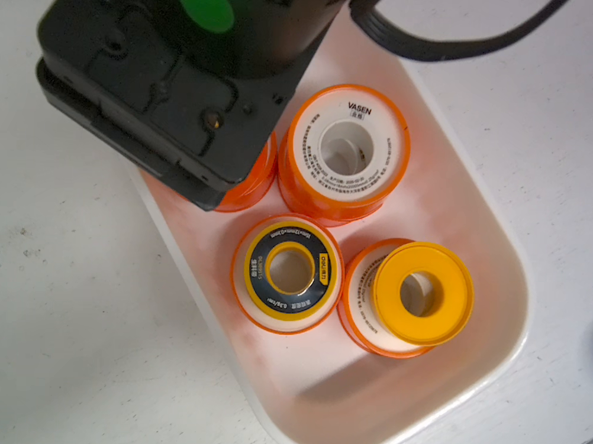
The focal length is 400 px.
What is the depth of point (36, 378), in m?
0.269
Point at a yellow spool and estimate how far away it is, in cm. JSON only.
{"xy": [421, 263], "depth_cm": 23.1}
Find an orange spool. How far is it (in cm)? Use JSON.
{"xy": [347, 145], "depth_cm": 24.6}
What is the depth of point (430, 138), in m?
0.229
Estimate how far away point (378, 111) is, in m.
0.232
